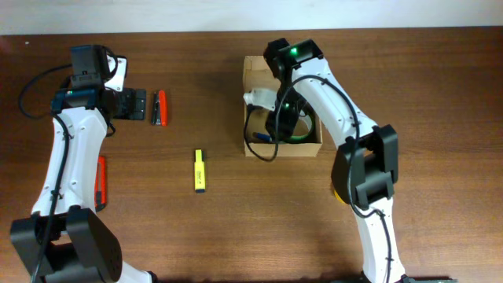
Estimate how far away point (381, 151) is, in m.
0.595
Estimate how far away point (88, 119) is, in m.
0.525
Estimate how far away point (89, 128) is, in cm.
52.1
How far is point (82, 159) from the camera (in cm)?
48.4
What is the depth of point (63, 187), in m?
0.452
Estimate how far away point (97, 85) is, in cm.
56.7
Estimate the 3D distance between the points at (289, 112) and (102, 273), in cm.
48.6
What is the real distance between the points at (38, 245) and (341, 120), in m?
0.448
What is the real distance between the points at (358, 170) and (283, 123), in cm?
27.2
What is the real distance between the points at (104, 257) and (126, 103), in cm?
37.7
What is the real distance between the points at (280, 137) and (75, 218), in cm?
51.5
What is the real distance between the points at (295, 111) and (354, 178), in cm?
26.8
